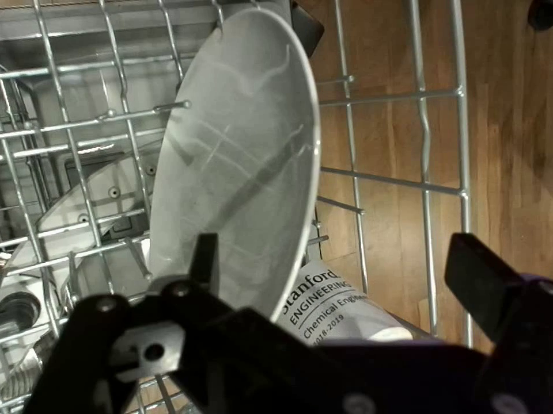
[request] What is the distance between the camera and the printed cup near (x=340, y=313)? Roughly is fine. Spell it out.
[reply] three hundred three millimetres
[request] What is the distance between the camera and the wooden floor near (x=519, y=144)? Roughly is fine. Spell it out.
[reply] one thousand three hundred forty-seven millimetres
[request] What is the distance between the camera and the spot at (x=523, y=73)? Roughly is fine. Spell it out.
[reply] one thousand three hundred three millimetres
[request] What is the distance between the camera and the spot at (x=477, y=296)? Roughly is fine. Spell it out.
[reply] one hundred forty-three millimetres
